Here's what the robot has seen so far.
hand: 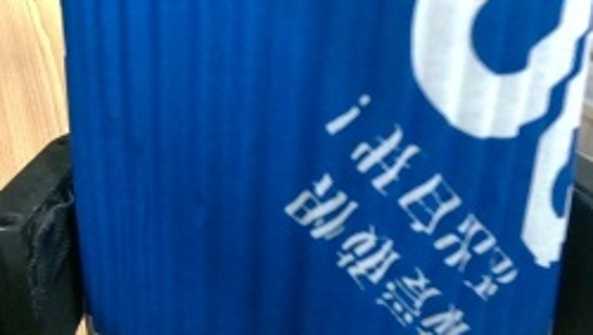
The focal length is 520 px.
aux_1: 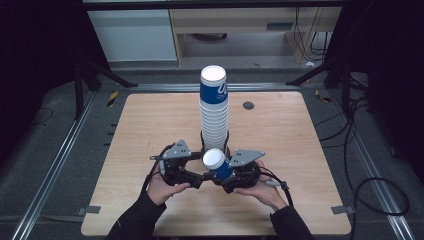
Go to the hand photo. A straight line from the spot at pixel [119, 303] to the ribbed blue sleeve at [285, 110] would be 33 mm long.
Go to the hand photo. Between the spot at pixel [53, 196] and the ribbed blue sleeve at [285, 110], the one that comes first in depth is the ribbed blue sleeve at [285, 110].
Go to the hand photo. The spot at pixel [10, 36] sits 272 mm from the camera.
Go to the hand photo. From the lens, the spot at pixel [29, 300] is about 65 mm away.
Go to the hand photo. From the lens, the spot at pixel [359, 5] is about 44 mm away.
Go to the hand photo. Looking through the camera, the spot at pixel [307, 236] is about 52 mm away.
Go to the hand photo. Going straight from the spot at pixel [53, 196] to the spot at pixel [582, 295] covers 76 mm.
